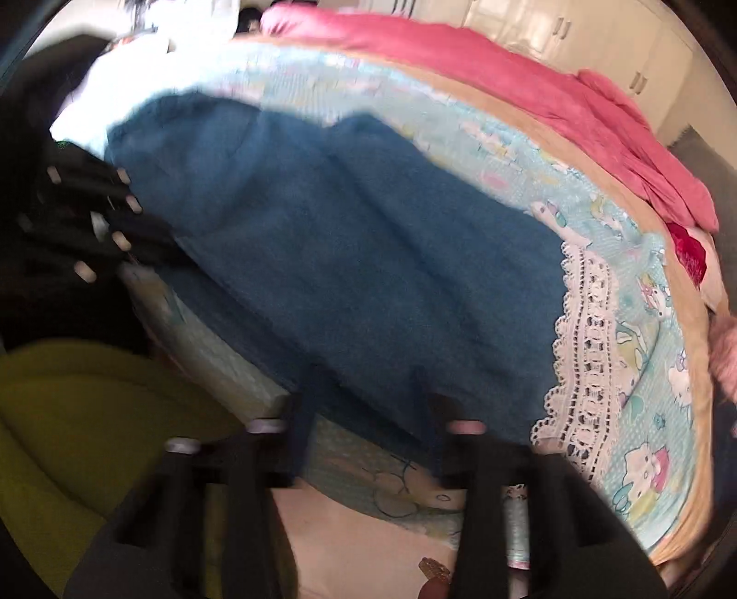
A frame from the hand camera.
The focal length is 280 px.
[request] As seen in the photo, which lies farther from the camera: the point at 406,182 or the point at 399,402?
[reply] The point at 406,182
[request] Could you estimate how far the point at 586,355 is from the camera?
[reply] 5.9 inches
[request] Under 3 inches from the camera, the point at 543,374? Write 1 for yes and 0 for no.
[reply] 0
